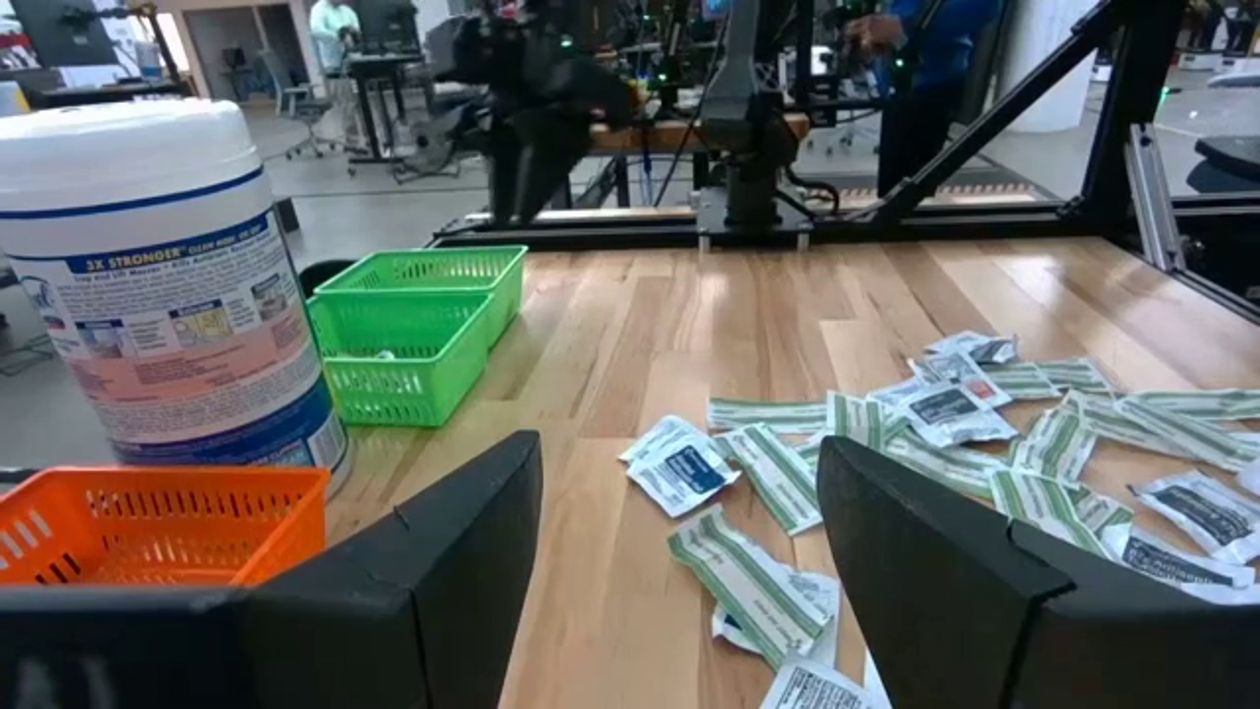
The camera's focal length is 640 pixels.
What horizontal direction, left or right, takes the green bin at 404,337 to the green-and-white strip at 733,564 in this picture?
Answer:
right
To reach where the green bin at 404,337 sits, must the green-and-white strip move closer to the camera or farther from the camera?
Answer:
farther
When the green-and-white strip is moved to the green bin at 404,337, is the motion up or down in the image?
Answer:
up
